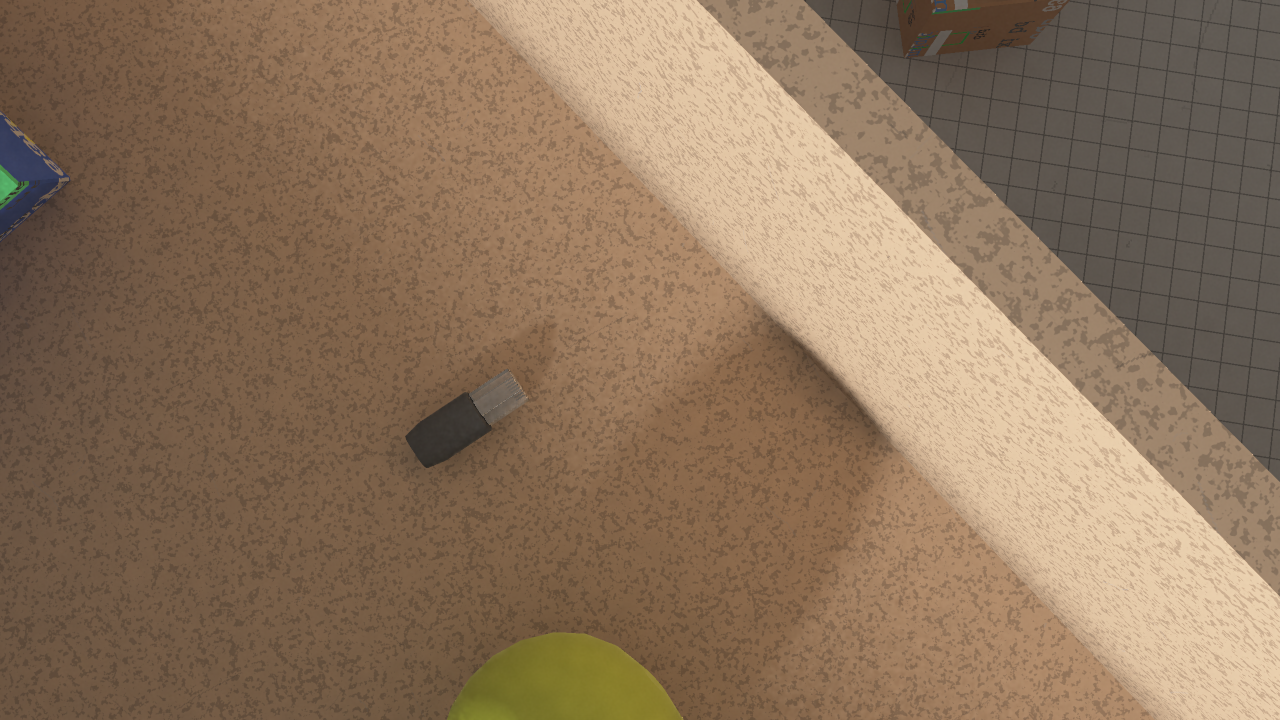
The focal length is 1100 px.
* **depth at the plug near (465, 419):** 13 inches
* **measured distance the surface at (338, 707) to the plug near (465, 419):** 4 inches
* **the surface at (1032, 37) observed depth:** 14 inches
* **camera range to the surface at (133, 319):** 14 inches
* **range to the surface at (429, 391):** 14 inches
